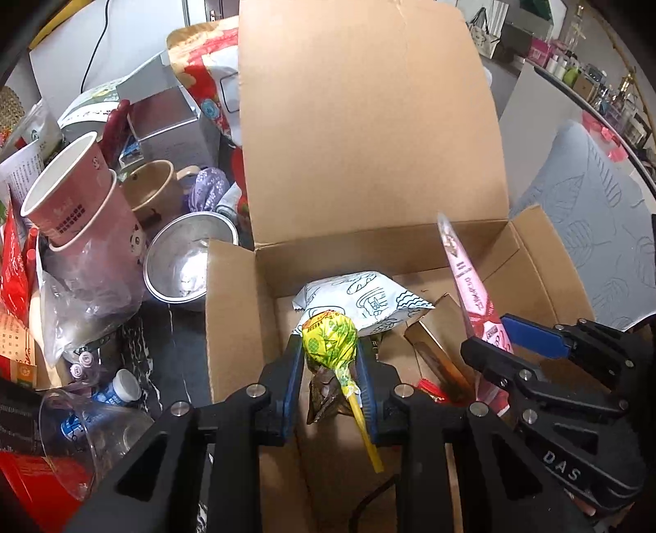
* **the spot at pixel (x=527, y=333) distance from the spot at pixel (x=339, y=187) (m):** 0.157
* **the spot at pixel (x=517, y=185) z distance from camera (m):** 1.064
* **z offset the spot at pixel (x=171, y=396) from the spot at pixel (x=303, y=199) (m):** 0.030
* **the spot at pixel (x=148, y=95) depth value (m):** 0.171
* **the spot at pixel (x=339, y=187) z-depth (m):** 0.159
